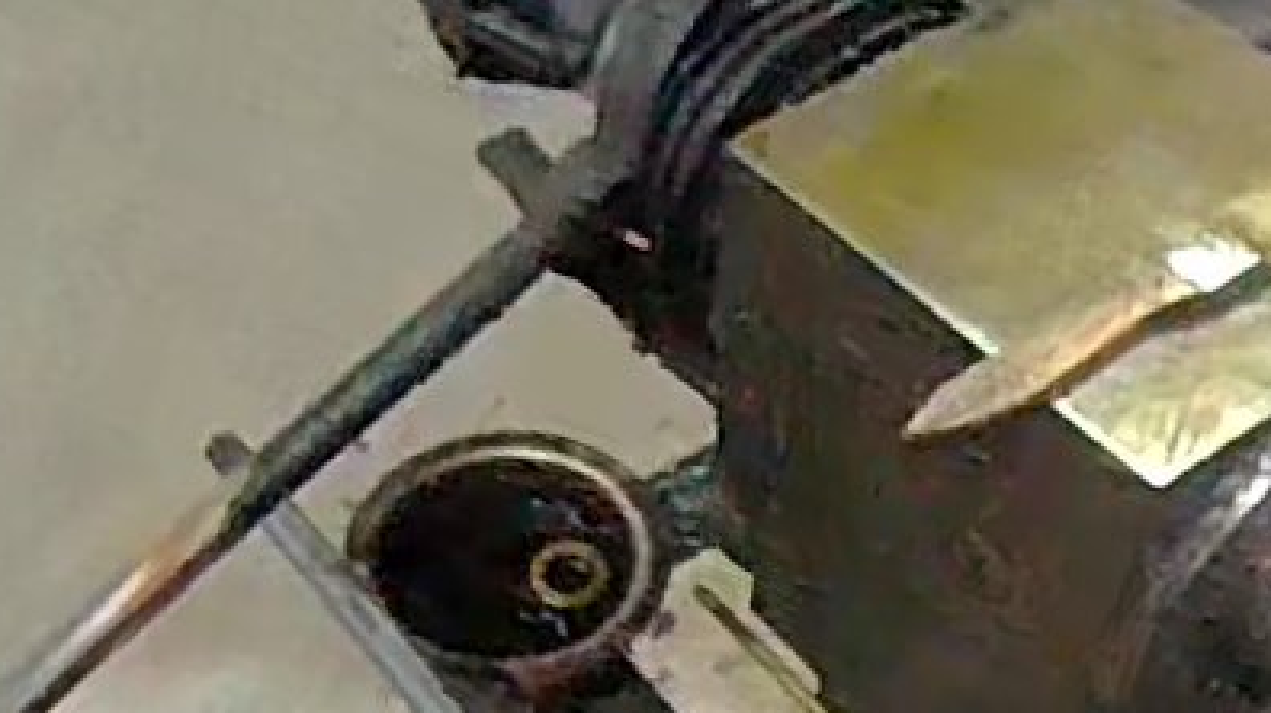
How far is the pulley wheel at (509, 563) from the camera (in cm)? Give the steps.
Endpoints: (345, 553), (671, 553)
Actual size ~ 13.9 cm
Apparent size = 671 - 345 = 326 px
Focal length ~ 1790 px
Depth = focal length * actual size / apparent size = 1790 * 13.9 / 326 = 76.3 cm
